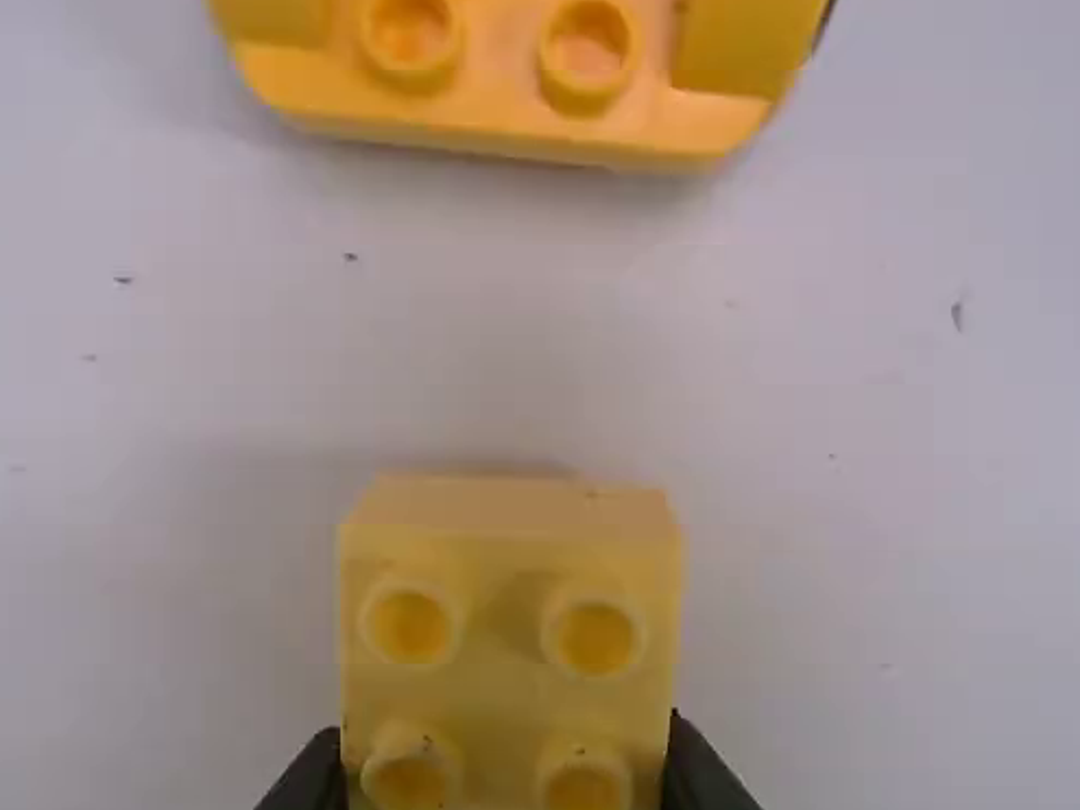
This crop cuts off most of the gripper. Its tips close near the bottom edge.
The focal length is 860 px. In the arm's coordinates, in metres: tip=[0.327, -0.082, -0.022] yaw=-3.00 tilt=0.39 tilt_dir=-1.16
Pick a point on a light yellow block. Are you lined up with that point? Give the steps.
Light yellow block: at (513, 673)
Where the gripper would land: (503, 771)
Error right in the image ~ 0.002 m
Error up in the image ~ 0.016 m
Image right, in the arm's axes = (cos(yaw), sin(yaw)) = (cos(-3.00), sin(-3.00)) = (-0.990, -0.141)
Image up, in the arm's axes = (-sin(yaw), cos(yaw)) = (0.141, -0.990)
Move = error right * image right + error up * image up = 0.002 * (-0.990, -0.141) + 0.016 * (0.141, -0.990) = (0.000, -0.016) m
Target = tip + move = (0.327, -0.082) + (0.000, -0.016) = (0.327, -0.098) m
Length of the move = sqrt(0.000**2 + (-0.016)**2) = 0.016 m
Lined up (within 0.02 m)? 0.016 < 0.02, so yes
